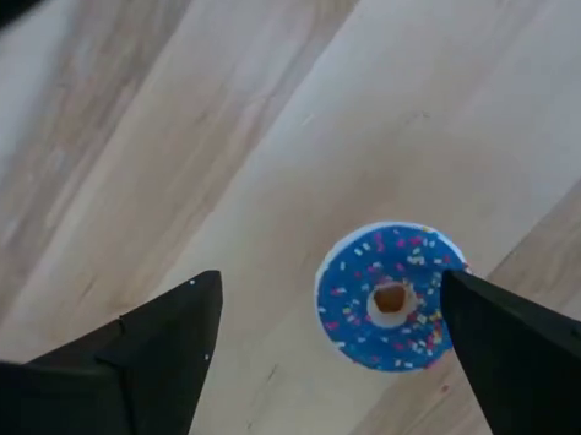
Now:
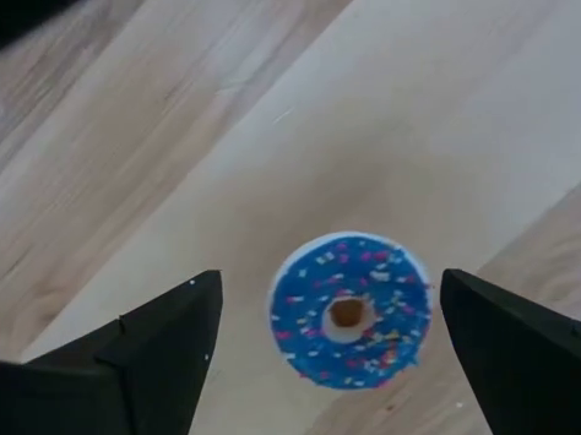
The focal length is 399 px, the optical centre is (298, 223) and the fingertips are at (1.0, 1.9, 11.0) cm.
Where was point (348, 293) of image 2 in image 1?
[389, 279]
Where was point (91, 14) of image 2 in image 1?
[128, 54]
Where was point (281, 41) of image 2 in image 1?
[296, 54]
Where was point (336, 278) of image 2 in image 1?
[374, 267]
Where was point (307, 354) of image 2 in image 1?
[356, 341]
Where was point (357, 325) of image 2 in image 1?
[400, 309]
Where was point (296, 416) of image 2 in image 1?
[355, 400]
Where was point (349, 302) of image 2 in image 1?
[393, 287]
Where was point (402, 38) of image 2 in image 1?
[409, 33]
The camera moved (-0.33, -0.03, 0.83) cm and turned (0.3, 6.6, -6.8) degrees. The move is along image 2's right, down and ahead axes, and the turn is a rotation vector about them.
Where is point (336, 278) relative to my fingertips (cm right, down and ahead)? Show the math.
In image 1: (374, 267)
Lens distortion: small
Corrected for the turn = (374, 267) rotated by (-0.3, -6.6, 6.8) degrees = (322, 274)
Shift in x = 322 - 336 = -14 px
Pixels from centre = 322 - 298 = 24 px
Depth = (focal length * move right - pixels from centre * move ahead) / shift = (399 * (-0.33) - 24 * 0.83) / (-14) = (-131.67 - 19.92) / (-14) = -151.59 / (-14) = 10.8 cm
Right of the camera = (x - centre x) * depth / focal length = (336 - 298) * 10.8 / 399 = 1.0 cm
Down from the camera = (y - centre y) * depth / focal length = (278 - 223) * 10.8 / 399 = 1.5 cm
From the fingertips = (right, down, depth) - fingertips = (1.0, 1.5, 10.8) - (1.0, 1.9, 11.0) = (0.0, -0.4, -0.2) cm
Would the fingertips close on that exact spot? yes
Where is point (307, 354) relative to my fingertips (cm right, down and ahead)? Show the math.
In image 1: (356, 341)
Lens distortion: small
Corrected for the turn = (356, 341) rotated by (-0.3, -6.6, 6.8) degrees = (295, 346)
Shift in x = 295 - 307 = -12 px
Pixels from centre = 295 - 298 = -3 px
Depth = (focal length * move right - pixels from centre * move ahead) / shift = (399 * (-0.33) - (-3) * 0.83) / (-12) = (-131.67 - (-2.49)) / (-12) = -129.18 / (-12) = 10.8 cm
Right of the camera = (x - centre x) * depth / focal length = (307 - 298) * 10.8 / 399 = 0.2 cm
Down from the camera = (y - centre y) * depth / focal length = (354 - 223) * 10.8 / 399 = 3.5 cm
From the fingertips = (right, down, depth) - fingertips = (0.2, 3.5, 10.8) - (1.0, 1.9, 11.0) = (-0.8, 1.6, -0.2) cm
Would the fingertips close on that exact spot? maybe
